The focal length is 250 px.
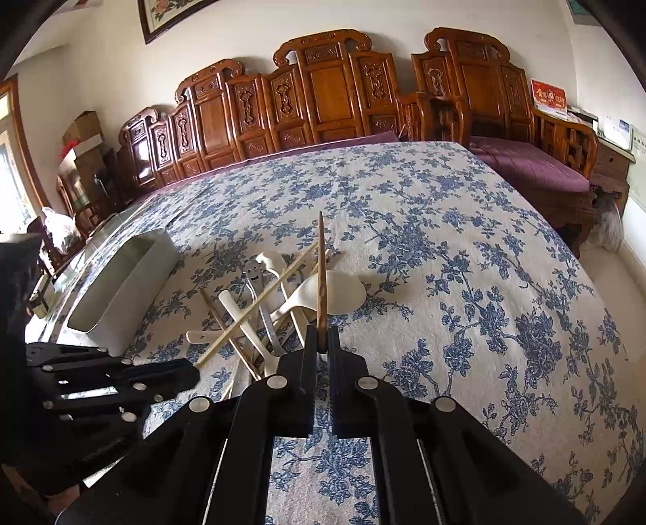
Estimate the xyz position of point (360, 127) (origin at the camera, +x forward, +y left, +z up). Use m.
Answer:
(1.098, -0.196, 0.733)

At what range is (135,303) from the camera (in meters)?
0.251

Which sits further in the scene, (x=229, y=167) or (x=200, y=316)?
(x=229, y=167)

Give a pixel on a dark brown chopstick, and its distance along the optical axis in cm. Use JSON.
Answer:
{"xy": [321, 279], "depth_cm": 15.5}

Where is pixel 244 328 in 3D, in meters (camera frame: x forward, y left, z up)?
(0.206, 0.067, -0.049)

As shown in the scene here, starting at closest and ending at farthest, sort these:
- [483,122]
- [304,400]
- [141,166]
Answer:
[304,400]
[483,122]
[141,166]

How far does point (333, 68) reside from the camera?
953 millimetres

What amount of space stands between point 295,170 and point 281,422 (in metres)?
0.549

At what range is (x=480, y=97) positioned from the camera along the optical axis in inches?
33.57

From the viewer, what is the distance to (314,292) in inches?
8.28

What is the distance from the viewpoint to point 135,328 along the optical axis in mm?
244

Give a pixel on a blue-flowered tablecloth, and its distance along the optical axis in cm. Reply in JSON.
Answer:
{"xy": [464, 263], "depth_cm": 22.7}

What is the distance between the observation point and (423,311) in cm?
19.7

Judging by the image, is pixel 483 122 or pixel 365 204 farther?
pixel 483 122

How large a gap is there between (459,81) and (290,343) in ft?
4.661

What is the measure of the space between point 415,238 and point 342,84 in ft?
3.828

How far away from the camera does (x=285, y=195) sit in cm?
43.3

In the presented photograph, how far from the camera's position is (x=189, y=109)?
1.153 m

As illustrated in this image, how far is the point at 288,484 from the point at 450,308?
0.609ft
